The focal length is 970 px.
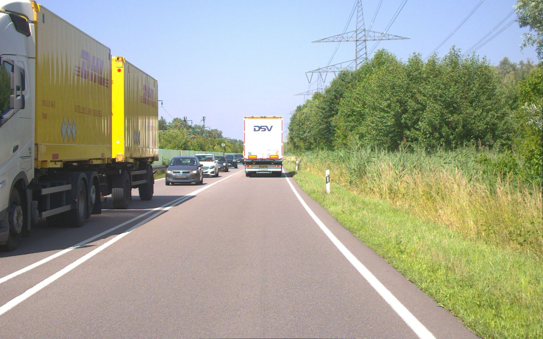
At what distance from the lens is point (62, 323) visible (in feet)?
28.6

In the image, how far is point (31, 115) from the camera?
1515 centimetres

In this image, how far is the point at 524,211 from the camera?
15153mm

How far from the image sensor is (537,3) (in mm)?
19245

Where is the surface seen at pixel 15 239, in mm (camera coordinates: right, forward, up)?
(-3885, 14806, -1112)

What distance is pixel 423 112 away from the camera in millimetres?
47114

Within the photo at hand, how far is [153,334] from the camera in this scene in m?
8.24

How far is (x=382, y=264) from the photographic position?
13447 mm

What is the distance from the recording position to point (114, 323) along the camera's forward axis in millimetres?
8764

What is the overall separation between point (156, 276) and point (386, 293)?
2.97 m

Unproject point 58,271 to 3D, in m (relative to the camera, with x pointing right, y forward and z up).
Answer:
(-2.71, 12.44, -1.35)

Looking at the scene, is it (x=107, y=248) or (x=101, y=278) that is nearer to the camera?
(x=101, y=278)

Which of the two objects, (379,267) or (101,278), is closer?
(101,278)

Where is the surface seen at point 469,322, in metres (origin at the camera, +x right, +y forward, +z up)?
(1.76, 8.56, -1.37)

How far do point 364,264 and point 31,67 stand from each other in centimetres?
616

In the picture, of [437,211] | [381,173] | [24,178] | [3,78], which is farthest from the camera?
[381,173]

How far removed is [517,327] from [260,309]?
2.54 metres

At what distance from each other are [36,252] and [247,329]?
23.7ft

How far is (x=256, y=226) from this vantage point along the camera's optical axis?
20.1 meters

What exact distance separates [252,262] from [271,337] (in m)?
5.57

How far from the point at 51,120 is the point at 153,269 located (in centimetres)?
498

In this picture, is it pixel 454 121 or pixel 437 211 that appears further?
pixel 454 121

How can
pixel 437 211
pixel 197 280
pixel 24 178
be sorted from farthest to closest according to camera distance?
1. pixel 437 211
2. pixel 24 178
3. pixel 197 280
